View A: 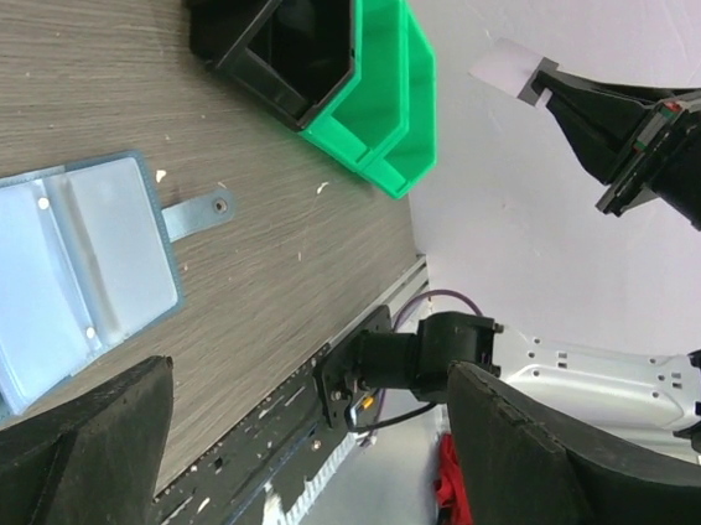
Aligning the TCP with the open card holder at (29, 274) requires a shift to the left.
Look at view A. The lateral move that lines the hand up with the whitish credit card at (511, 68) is 13.5 cm to the right.
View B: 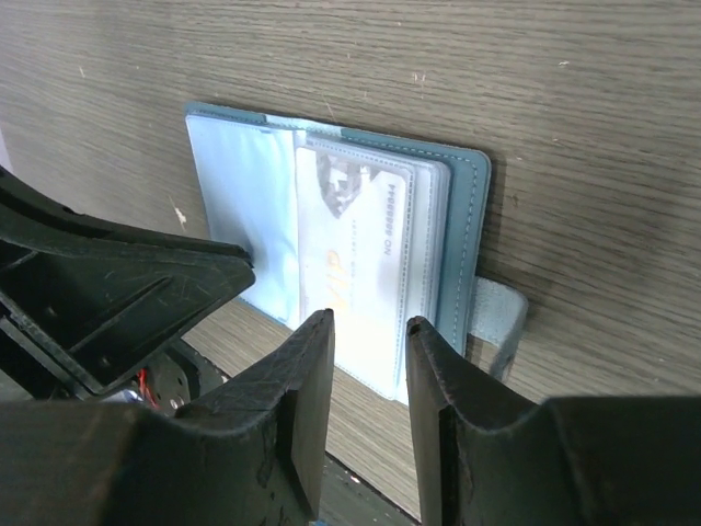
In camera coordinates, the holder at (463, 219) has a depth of 14.9 cm.
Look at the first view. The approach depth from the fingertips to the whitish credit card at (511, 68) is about 27.3 cm.
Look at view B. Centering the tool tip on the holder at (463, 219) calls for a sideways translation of 3.0 cm to the right.
